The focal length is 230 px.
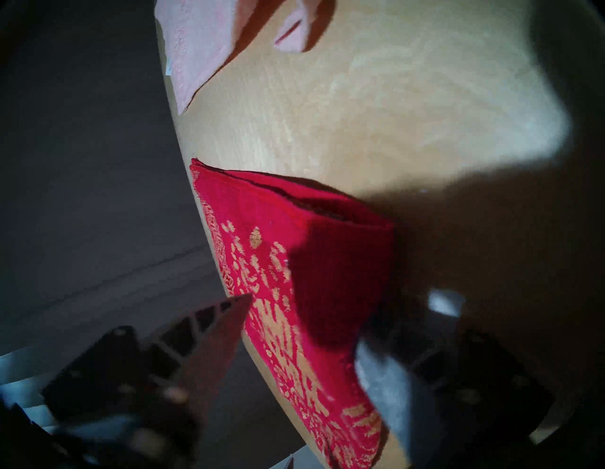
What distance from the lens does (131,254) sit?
913mm

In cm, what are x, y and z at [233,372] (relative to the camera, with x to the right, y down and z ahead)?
(-43.2, 92.1, 142.0)

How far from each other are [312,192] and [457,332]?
0.073 metres

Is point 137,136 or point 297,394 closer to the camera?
point 297,394

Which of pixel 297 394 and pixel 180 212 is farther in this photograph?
pixel 180 212

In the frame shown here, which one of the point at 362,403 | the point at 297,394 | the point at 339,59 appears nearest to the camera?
the point at 339,59

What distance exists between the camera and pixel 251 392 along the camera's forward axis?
1573 millimetres

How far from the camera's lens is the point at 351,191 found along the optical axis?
3.31 inches

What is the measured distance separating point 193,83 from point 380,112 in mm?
208

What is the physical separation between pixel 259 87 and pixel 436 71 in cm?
9.2

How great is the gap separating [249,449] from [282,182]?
2.249 m

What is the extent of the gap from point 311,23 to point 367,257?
77mm

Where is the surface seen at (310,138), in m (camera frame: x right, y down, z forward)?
(0.005, -0.039, 0.093)

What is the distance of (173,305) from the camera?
107.5 cm

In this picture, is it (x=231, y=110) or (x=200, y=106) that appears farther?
(x=200, y=106)

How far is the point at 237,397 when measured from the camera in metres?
1.516

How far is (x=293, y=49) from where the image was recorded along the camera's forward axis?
7.6cm

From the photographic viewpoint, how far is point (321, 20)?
0.065 meters

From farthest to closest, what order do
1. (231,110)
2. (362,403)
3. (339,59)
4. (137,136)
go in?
1. (137,136)
2. (231,110)
3. (362,403)
4. (339,59)

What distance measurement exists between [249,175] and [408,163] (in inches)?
4.52

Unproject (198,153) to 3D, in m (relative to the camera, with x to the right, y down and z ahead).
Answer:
(-0.131, -0.103, 0.287)

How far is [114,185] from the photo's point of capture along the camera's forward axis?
0.798 m

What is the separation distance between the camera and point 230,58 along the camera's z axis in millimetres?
127
